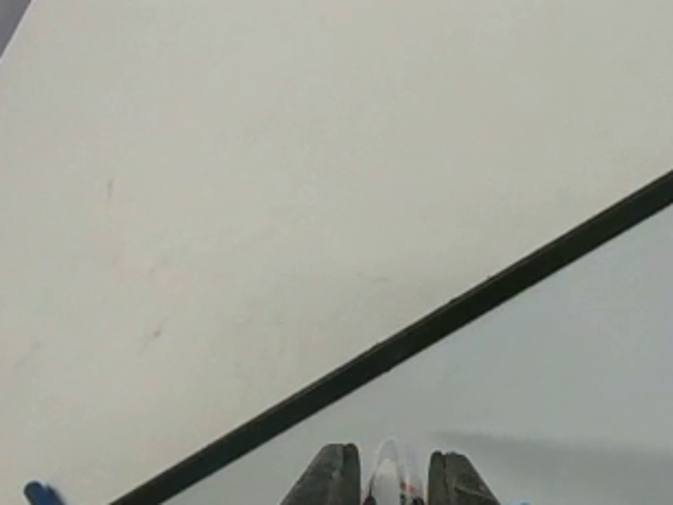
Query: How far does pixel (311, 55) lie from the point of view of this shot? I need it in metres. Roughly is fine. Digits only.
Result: 0.62
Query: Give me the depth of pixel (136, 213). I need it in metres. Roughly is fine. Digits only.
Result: 0.63
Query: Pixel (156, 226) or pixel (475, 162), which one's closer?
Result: pixel (475, 162)
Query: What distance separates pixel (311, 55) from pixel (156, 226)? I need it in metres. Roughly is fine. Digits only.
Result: 0.15
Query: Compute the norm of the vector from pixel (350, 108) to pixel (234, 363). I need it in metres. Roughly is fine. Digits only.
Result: 0.17
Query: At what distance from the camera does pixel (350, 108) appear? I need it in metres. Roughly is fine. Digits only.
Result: 0.58
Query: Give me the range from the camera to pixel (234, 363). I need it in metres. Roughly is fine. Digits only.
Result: 0.52
